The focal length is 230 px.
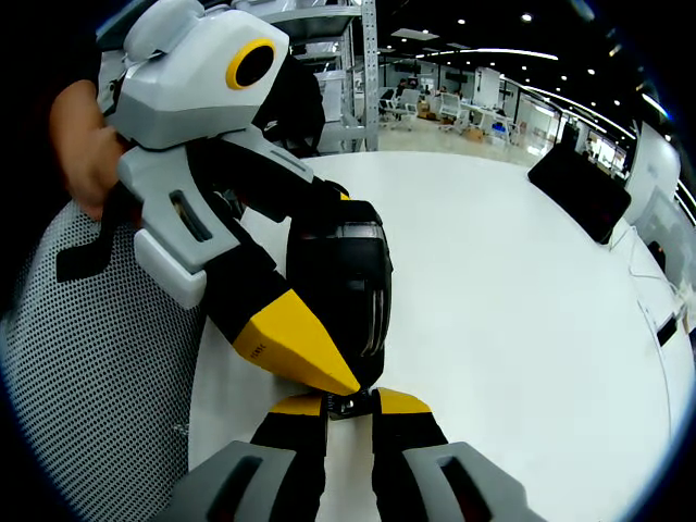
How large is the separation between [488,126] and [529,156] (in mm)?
923

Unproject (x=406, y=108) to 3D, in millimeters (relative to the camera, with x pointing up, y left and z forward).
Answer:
(3139, -1048, 3406)

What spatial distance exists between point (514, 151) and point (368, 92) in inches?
151.17

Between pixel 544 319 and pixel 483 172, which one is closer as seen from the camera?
pixel 544 319

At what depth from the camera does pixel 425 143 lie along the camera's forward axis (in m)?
2.654

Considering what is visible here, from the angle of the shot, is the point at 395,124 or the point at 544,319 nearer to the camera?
the point at 544,319

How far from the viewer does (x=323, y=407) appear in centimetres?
9.0

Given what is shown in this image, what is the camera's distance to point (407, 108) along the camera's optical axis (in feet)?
11.156

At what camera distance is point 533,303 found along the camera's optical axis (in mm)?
159

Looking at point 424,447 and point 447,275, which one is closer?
point 424,447

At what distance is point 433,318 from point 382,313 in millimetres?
94

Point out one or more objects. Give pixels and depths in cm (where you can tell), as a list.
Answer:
- mesh chair (99,360)
- tape measure (346,277): 8.1 cm

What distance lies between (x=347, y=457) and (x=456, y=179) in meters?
0.374

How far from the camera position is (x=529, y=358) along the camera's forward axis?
0.127 m

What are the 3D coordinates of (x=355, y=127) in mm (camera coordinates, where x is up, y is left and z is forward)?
(639, -20, 851)

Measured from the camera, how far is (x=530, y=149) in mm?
3020

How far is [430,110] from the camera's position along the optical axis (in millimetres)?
3425

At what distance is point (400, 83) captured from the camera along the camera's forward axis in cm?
360.3
